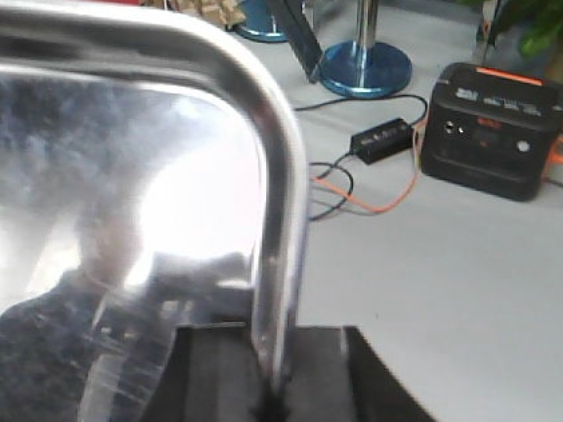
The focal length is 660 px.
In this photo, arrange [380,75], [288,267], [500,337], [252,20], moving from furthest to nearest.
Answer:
1. [252,20]
2. [380,75]
3. [500,337]
4. [288,267]

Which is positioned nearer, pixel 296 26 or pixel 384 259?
pixel 384 259

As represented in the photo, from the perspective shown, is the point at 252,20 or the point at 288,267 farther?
the point at 252,20

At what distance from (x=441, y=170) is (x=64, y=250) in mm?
1565

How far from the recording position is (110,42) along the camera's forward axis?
0.167m

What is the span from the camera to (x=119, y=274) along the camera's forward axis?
17.7 cm

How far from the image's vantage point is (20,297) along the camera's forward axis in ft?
0.589

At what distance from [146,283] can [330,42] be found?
6.908 ft

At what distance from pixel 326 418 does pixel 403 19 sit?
2.314 meters

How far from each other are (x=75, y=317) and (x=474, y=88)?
1.527 meters

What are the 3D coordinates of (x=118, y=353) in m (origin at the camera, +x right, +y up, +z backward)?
(-0.043, -0.037, -0.173)

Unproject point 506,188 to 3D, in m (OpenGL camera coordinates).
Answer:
(0.540, 0.054, -1.621)

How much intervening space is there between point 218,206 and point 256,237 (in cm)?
1.5

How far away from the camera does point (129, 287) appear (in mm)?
175

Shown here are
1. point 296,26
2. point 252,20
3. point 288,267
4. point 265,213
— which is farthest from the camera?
point 252,20

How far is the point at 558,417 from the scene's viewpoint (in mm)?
1253

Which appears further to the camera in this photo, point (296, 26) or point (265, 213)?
point (296, 26)

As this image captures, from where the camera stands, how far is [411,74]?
200.5 centimetres

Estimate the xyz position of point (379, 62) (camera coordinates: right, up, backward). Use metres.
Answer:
(0.295, 0.453, -2.007)

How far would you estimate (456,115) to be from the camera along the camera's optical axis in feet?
5.086

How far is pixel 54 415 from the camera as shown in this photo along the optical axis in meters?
0.174

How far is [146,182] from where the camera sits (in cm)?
17.9

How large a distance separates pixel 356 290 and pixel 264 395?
1368mm
